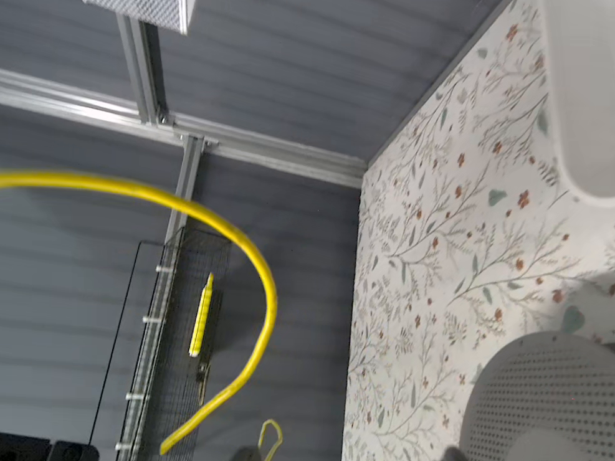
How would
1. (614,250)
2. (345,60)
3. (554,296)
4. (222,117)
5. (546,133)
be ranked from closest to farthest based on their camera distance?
(614,250) → (554,296) → (546,133) → (345,60) → (222,117)

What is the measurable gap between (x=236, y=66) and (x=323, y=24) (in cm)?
18.6

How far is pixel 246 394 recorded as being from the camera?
2.686 feet

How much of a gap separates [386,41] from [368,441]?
1.926 feet

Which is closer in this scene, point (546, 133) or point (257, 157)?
point (546, 133)

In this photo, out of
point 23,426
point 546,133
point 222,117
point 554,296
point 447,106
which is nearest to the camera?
point 554,296

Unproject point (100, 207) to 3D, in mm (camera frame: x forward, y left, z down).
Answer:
(850, 390, -41)

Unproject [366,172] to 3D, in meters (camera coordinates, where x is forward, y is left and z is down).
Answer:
(0.909, -0.132, -0.120)

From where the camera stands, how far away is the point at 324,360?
865 mm

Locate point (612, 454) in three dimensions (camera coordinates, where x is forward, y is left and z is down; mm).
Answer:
(197, -156, 107)

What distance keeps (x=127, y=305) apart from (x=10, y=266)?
0.200 m

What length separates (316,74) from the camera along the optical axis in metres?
0.717

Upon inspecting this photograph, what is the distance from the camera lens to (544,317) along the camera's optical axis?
34.2 cm

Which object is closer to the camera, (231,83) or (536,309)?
(536,309)

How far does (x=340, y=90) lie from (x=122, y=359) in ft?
1.952

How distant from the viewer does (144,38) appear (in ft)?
2.237

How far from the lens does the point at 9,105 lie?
863 mm

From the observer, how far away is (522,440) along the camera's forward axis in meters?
0.259

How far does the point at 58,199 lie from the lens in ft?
2.747

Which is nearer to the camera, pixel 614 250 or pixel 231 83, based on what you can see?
pixel 614 250

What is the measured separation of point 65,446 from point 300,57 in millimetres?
608

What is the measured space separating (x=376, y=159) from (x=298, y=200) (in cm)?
19.7

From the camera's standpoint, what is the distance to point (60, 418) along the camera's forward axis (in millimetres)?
747
